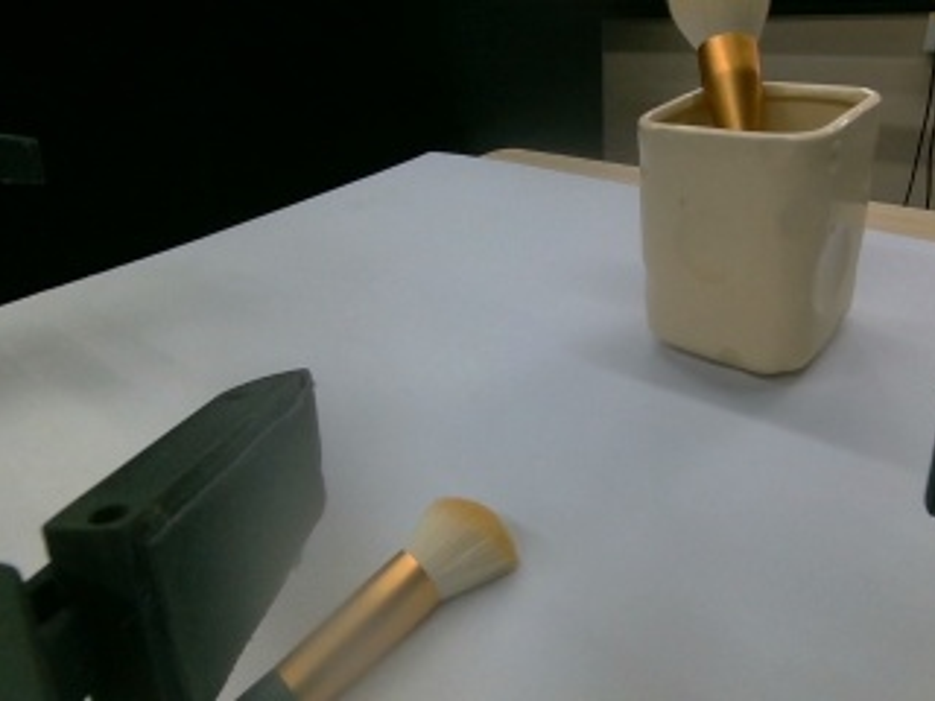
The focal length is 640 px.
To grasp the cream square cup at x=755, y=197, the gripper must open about 3.7 inches.
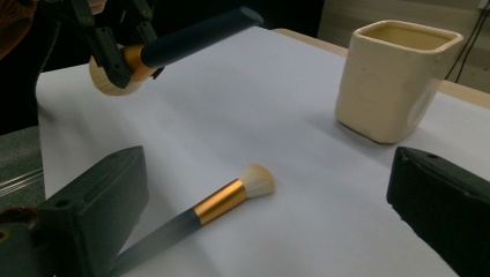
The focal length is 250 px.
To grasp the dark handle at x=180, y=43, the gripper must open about 0.5 inches.
